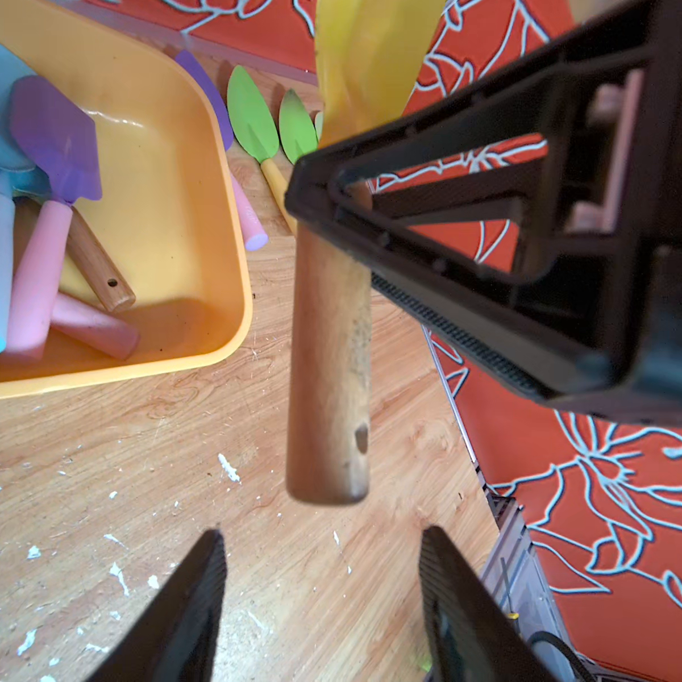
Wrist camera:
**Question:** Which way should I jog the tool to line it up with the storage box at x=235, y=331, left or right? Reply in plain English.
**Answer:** Confirmed: left.

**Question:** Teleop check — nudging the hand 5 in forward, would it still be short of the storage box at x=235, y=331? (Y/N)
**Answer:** Y

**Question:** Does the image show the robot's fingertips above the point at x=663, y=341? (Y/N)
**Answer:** N.

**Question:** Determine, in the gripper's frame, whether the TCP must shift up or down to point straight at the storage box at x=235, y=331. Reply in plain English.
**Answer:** The gripper should go down.

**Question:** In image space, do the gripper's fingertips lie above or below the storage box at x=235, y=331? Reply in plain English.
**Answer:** The gripper's fingertips appear below the storage box at x=235, y=331 in the camera image.

